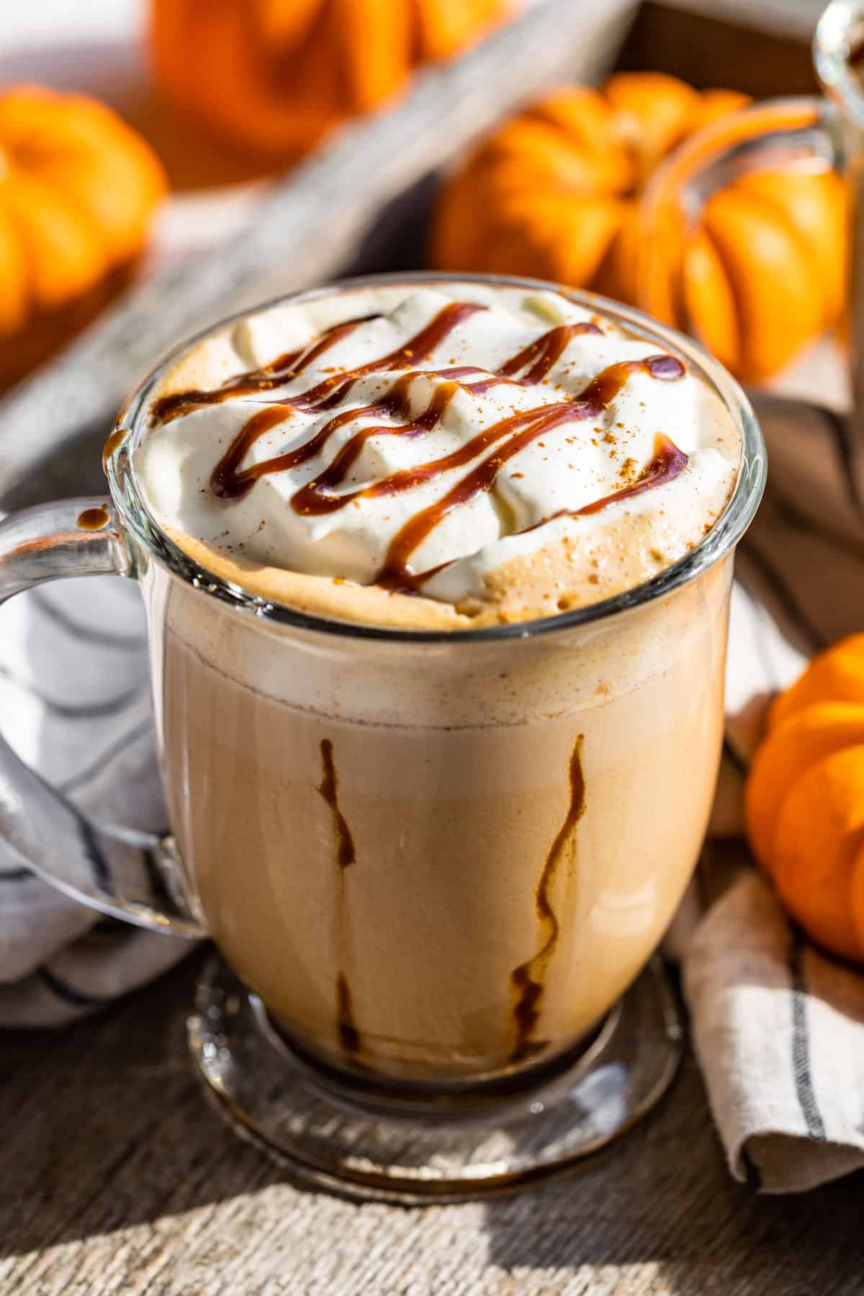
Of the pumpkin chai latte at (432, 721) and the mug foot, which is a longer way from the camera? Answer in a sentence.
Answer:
Checking the pumpkin chai latte at (432, 721) against the mug foot, the farther from the camera turns out to be the mug foot.
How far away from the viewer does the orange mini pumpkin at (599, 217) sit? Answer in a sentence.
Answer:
The orange mini pumpkin at (599, 217) is at a depth of 58.7 cm.
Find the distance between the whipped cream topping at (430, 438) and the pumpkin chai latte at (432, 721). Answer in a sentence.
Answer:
The estimated distance from the pumpkin chai latte at (432, 721) to the whipped cream topping at (430, 438) is 4.0 cm.
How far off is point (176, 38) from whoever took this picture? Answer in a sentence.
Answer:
From where the picture was taken, point (176, 38) is about 67.4 cm away.
